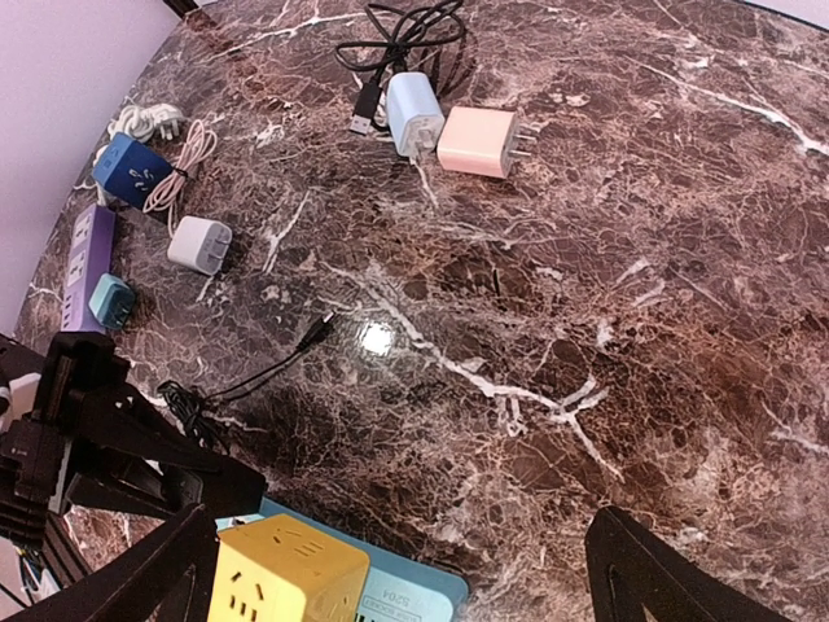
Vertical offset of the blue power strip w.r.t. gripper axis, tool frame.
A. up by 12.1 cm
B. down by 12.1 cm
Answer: B.
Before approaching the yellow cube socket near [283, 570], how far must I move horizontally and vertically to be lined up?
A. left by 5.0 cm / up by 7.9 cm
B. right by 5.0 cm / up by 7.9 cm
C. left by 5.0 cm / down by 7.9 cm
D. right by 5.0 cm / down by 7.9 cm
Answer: C.
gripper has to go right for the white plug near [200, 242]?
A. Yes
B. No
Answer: B.
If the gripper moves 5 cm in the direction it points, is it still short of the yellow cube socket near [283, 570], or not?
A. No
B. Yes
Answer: A.
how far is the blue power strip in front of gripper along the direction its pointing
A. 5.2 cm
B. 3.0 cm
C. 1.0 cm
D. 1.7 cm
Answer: A.
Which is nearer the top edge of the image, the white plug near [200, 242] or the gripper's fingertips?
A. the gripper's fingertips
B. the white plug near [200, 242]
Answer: B.
